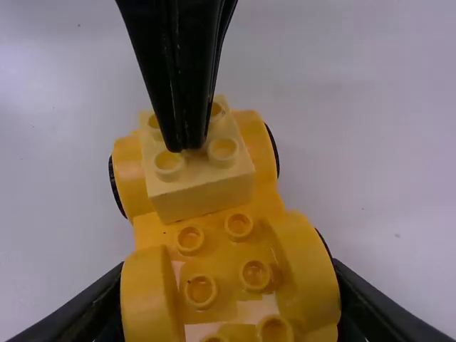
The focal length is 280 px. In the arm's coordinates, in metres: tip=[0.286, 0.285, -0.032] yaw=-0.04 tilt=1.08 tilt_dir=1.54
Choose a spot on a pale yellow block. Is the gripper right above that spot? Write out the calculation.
Pale yellow block: at (202, 193)
Spot straight below the gripper: (230, 276)
Error right in the image ≈ -0.009 m
Error up in the image ≈ 0.020 m
Image right, in the arm's axes = (cos(yaw), sin(yaw)) = (cos(-0.04), sin(-0.04)) = (0.999, -0.040)
Image up, in the arm's axes = (-sin(yaw), cos(yaw)) = (0.040, 0.999)
Move = error right × image right + error up × image up = -0.009 × (0.999, -0.040) + 0.020 × (0.040, 0.999) = (-0.008, 0.020) m
Goal = tip + move = (0.286, 0.285) + (-0.008, 0.020) = (0.278, 0.305) m
Distance to move = √((-0.008)² + 0.020²) = 0.022 m
Lined up (within 0.02 m)? 0.022 ≥ 0.02, so no
